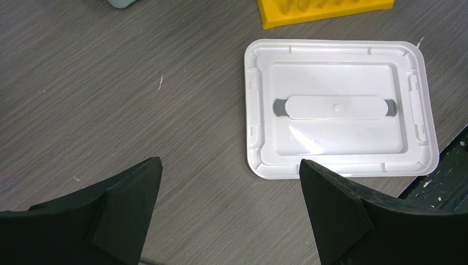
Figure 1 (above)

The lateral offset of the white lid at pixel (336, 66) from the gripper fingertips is 17.5cm to the right.
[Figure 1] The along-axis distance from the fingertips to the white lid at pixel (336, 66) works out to 25.5cm.
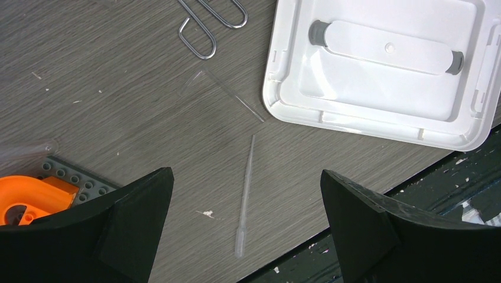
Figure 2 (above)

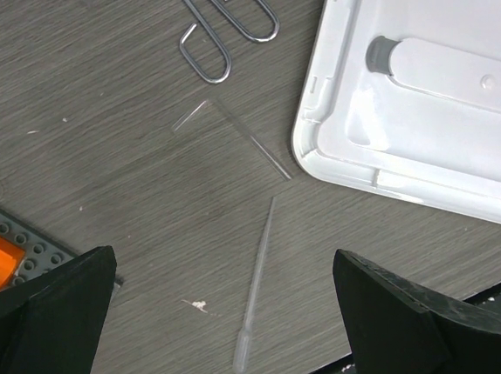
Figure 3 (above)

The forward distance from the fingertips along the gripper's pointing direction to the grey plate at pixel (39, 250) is 8.9cm.
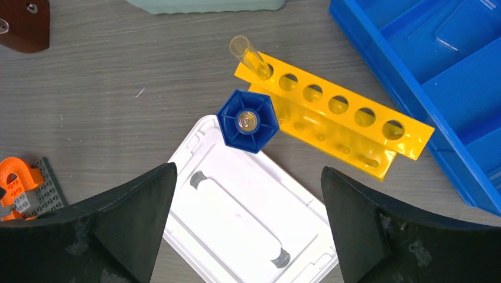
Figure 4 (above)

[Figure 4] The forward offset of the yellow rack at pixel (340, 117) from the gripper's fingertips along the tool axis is 12.2cm.
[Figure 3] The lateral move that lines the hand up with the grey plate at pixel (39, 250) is 15.0cm to the left.
